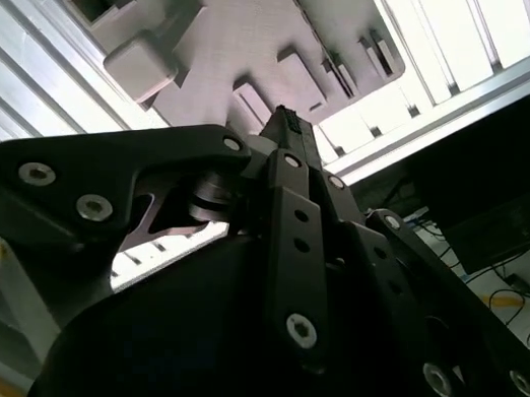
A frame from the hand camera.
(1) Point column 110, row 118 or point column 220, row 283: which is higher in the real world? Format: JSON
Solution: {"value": "point column 220, row 283"}
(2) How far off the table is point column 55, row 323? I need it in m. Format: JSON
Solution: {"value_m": 0.305}
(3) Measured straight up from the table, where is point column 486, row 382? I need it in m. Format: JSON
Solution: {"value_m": 0.302}
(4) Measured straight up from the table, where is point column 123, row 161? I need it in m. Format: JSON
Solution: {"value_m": 0.271}
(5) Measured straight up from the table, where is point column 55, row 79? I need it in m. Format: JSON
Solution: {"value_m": 0.000}
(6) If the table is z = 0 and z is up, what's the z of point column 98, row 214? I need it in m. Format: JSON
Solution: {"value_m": 0.289}
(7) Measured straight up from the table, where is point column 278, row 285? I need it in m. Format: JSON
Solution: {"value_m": 0.297}
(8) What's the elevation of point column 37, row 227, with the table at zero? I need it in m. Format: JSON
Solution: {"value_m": 0.294}
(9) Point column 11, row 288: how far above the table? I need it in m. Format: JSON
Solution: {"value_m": 0.296}
